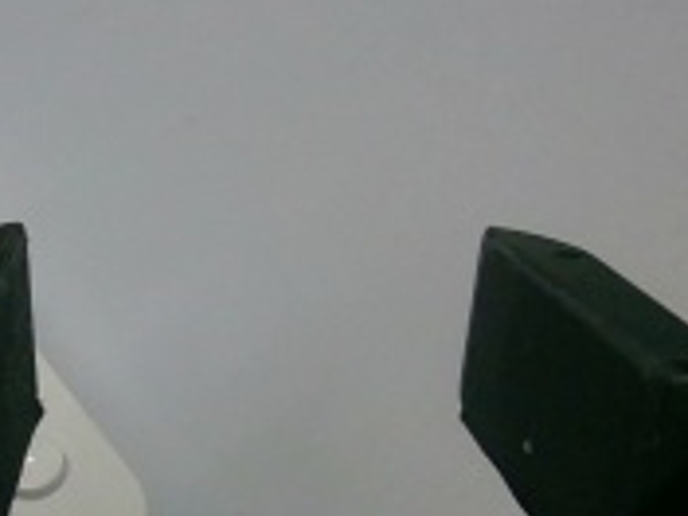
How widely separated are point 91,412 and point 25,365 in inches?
4.83

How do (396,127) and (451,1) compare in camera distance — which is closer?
(396,127)

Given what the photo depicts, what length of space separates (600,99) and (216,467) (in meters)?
0.201

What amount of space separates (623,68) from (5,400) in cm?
30.1

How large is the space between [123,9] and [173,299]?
148mm

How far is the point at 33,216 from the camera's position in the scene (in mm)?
259

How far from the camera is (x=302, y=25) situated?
1.120 feet

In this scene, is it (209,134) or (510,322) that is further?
(209,134)

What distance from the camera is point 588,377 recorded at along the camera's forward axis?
0.089 m

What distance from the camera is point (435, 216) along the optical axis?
0.921 ft

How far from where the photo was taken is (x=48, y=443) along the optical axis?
17.5 cm

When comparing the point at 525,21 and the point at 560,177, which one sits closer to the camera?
the point at 560,177

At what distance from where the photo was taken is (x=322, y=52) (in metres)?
0.331

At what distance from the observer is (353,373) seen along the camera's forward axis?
23.8 cm

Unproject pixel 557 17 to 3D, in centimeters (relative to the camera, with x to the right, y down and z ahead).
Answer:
(8.1, -9.4, 36.2)

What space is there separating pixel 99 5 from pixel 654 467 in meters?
0.308

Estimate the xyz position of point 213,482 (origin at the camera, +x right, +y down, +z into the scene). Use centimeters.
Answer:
(-3.3, 5.7, 21.0)

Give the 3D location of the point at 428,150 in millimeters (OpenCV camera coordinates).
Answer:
(27, -36, 301)

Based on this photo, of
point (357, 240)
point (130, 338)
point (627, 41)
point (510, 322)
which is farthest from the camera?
point (627, 41)

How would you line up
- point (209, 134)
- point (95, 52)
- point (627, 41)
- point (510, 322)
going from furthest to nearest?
point (627, 41), point (95, 52), point (209, 134), point (510, 322)

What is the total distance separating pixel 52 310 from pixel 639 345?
190 millimetres

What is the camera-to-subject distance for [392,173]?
29.2 centimetres

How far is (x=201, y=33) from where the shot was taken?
33.1 centimetres
